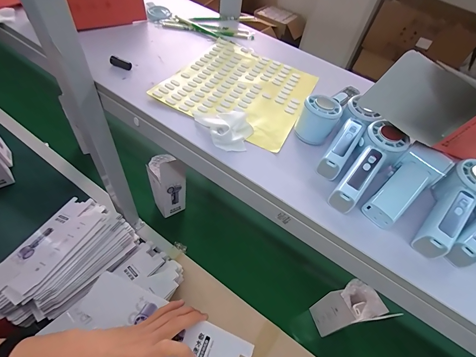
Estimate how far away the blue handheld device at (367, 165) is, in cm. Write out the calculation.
Endpoints: (397, 128), (328, 203)
Actual size ≈ 14.2 cm
Size in the image = sqrt((397 - 328)^2 + (203 - 128)^2) = 102 px
Focal length ≈ 270 px
Depth = focal length * actual size / size in the image = 270 * 14.2 / 102 = 37.6 cm
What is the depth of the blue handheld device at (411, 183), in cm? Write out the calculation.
Endpoints: (369, 219), (438, 151)
Actual size ≈ 13.1 cm
Size in the image = sqrt((438 - 369)^2 + (219 - 151)^2) = 97 px
Depth = focal length * actual size / size in the image = 270 * 13.1 / 97 = 36.5 cm
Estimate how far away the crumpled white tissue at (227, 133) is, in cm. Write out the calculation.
Endpoints: (194, 118), (246, 118)
Actual size ≈ 8.2 cm
Size in the image = 246 - 194 = 52 px
Depth = focal length * actual size / size in the image = 270 * 8.2 / 52 = 42.6 cm
